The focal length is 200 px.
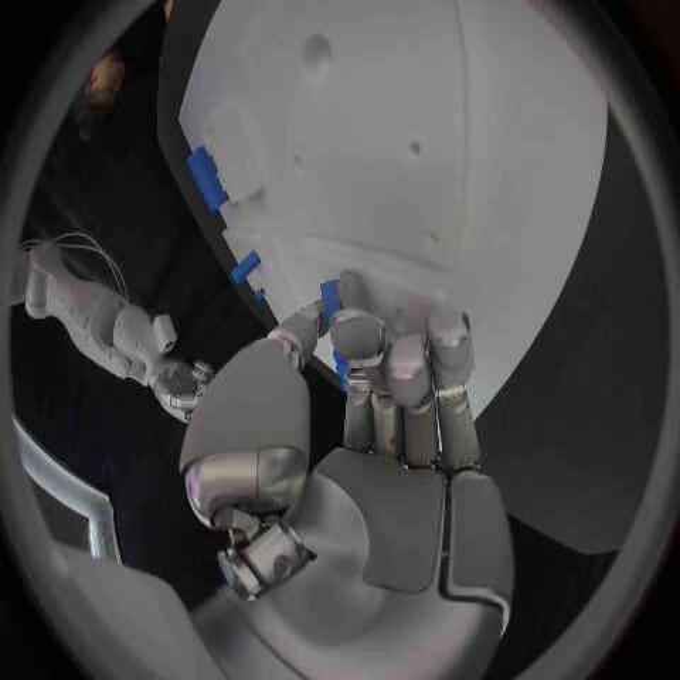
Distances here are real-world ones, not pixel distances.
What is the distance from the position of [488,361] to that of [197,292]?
1310mm

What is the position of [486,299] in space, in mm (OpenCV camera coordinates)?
(73, -17, 81)

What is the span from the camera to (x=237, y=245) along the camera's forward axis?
9.90 inches

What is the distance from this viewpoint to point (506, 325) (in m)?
0.08

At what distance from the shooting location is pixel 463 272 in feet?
0.27

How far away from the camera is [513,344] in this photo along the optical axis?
0.08 meters

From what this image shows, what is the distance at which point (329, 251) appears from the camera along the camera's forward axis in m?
0.14

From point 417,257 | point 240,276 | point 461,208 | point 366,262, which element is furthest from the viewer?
point 240,276

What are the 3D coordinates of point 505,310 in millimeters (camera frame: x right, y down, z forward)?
(82, -12, 76)

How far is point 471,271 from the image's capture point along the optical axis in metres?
0.08

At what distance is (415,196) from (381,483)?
9.5 centimetres

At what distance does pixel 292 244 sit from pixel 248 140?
86 millimetres

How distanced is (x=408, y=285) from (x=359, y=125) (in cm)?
7.0

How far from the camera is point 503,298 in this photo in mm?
73

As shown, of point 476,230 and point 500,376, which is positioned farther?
point 500,376

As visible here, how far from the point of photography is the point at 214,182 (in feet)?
0.50

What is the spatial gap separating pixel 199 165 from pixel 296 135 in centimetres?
14.6

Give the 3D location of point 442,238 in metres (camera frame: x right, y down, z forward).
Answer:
(0.043, -0.035, 0.072)

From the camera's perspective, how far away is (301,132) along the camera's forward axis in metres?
0.08

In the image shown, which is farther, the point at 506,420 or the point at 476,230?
the point at 506,420

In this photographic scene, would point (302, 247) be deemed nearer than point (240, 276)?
Yes

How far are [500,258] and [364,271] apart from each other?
77 mm

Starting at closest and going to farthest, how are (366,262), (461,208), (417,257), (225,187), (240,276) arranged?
(461,208)
(417,257)
(366,262)
(225,187)
(240,276)
